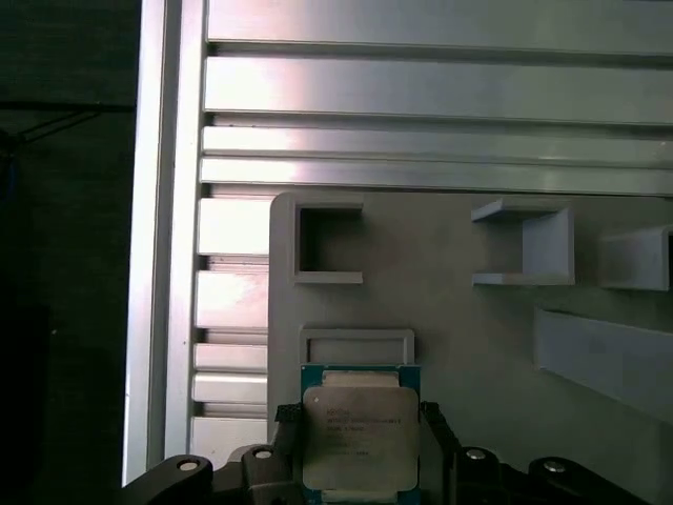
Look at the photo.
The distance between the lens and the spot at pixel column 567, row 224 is 18.1 cm.
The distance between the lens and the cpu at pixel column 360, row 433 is 15.1 cm.
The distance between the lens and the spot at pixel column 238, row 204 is 22.9 cm.
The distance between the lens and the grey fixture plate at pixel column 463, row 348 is 21.9 cm.
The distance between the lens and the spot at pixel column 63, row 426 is 105.4 cm.
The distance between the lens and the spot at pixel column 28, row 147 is 109.6 cm.
